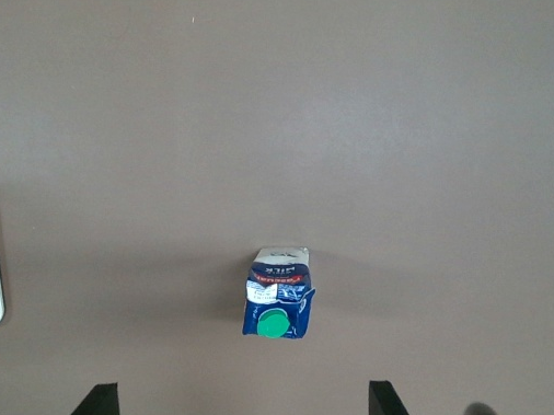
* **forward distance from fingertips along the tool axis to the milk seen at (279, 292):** 0.281 metres
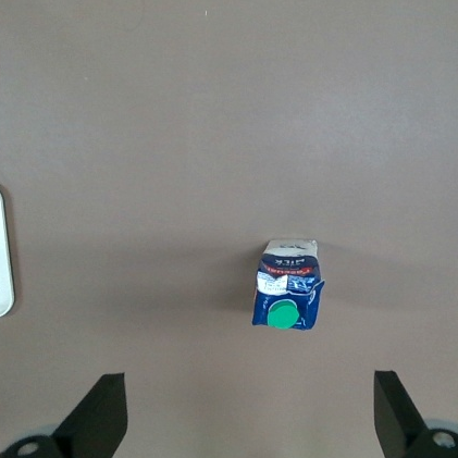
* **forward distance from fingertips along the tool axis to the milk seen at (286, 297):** 0.282 metres
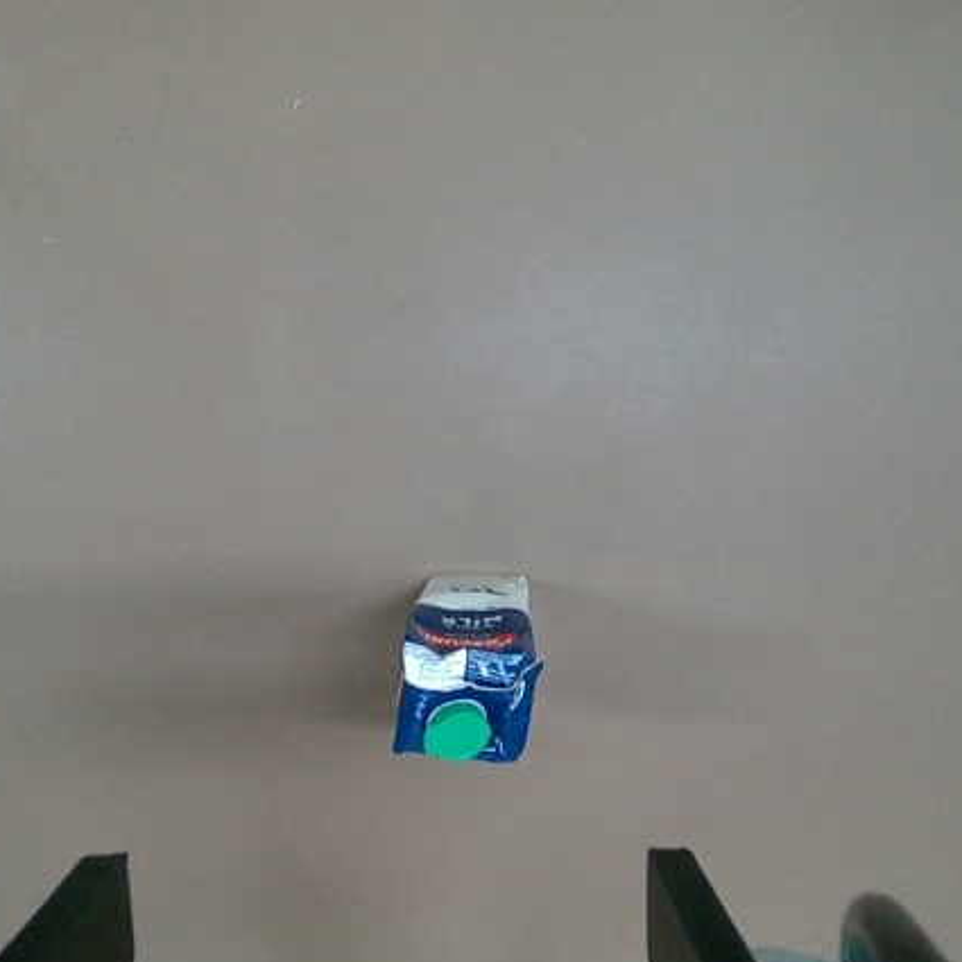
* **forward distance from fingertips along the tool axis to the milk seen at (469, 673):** 0.283 metres
